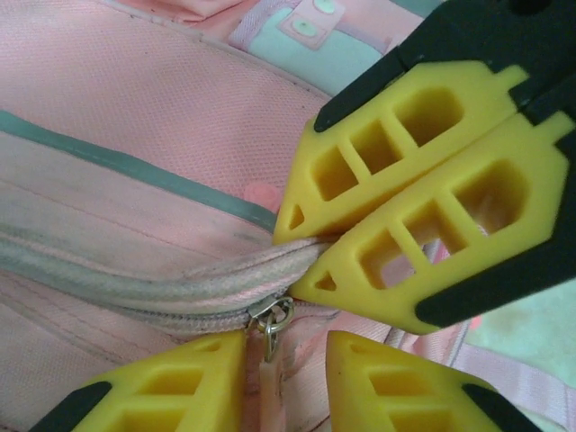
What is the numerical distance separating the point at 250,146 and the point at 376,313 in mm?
87

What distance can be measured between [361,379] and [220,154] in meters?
0.10

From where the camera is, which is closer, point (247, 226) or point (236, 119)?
point (247, 226)

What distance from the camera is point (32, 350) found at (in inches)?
3.72

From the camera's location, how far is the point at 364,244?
0.244 ft

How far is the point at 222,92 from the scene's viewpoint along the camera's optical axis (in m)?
0.15

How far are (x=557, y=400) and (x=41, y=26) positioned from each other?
1.121 ft

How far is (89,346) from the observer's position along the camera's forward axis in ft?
0.31

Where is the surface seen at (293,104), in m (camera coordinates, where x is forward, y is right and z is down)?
(0.158, 0.005, -0.051)

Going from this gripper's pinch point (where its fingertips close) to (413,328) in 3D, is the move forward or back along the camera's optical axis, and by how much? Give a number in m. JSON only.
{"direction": "back", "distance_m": 0.026}

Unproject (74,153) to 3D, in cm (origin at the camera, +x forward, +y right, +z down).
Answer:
(12.4, -7.3, -2.3)

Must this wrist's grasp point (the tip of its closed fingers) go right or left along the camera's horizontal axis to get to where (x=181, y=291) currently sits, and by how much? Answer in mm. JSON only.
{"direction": "left", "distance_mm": 23}

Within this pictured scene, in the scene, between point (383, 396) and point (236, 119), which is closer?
point (383, 396)

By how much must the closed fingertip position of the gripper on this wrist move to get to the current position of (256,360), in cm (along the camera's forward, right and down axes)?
(0.2, -0.8, 0.4)

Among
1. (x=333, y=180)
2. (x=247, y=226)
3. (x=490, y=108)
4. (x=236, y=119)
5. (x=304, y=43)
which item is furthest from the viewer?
(x=304, y=43)

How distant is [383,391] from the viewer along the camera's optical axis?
0.07m

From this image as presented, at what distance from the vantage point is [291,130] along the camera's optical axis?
0.486ft

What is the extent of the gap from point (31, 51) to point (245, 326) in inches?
5.73

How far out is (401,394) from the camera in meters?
0.07

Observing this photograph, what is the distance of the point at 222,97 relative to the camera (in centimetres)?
15.0

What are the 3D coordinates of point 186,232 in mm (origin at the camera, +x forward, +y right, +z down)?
(113, -30, 4)

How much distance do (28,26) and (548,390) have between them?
33.9cm

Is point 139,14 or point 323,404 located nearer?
point 323,404

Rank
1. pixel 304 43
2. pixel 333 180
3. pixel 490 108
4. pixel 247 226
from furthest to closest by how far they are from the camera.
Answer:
1. pixel 304 43
2. pixel 247 226
3. pixel 333 180
4. pixel 490 108

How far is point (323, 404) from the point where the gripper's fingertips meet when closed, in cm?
2.6

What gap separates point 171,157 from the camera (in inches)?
5.10

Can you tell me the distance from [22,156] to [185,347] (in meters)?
0.09
